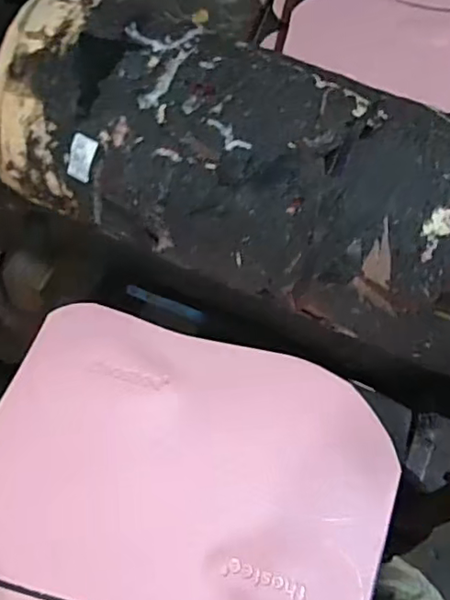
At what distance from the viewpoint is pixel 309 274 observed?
294 mm

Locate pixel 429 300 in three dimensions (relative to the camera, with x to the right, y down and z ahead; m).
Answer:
(0.097, 0.000, 0.278)

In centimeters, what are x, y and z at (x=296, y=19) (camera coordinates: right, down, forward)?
(10.0, -39.6, 82.3)

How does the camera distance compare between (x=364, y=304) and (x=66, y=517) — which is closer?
(x=364, y=304)

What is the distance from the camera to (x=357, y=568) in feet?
1.196

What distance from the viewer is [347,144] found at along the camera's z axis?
276 millimetres

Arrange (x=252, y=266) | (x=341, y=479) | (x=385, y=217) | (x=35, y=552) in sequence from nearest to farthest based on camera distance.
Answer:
(x=385, y=217) → (x=252, y=266) → (x=35, y=552) → (x=341, y=479)

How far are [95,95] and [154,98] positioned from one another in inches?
1.19

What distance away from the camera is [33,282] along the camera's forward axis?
480 mm

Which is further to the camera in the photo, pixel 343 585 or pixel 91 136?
pixel 343 585

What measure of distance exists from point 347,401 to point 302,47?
58.0cm

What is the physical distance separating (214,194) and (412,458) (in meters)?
0.462

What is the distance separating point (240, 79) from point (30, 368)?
22.2 cm

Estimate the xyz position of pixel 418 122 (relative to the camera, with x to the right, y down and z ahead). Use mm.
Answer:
(94, -86, 284)

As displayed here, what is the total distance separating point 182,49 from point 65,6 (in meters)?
0.066

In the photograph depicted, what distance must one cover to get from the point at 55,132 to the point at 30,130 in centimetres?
1.4

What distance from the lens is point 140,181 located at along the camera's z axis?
295 millimetres

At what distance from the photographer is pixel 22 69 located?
0.295m

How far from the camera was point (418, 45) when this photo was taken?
2.699 ft

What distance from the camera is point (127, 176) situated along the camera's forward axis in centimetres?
29.7

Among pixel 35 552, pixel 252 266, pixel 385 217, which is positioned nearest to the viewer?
pixel 385 217

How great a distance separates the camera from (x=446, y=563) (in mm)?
680

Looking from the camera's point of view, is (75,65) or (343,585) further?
(343,585)
